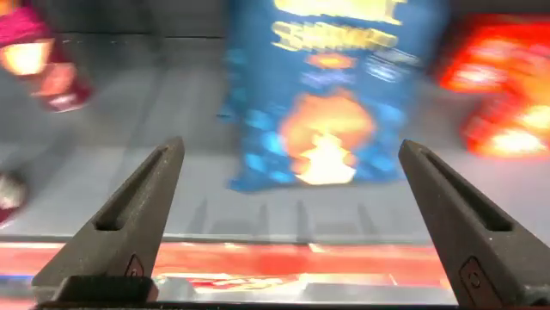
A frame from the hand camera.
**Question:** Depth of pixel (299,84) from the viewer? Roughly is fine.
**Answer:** 26cm.

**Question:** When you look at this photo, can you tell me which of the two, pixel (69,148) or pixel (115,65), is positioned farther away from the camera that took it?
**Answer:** Pixel (115,65).

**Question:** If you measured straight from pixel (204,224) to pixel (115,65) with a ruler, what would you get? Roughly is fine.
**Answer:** 33cm.

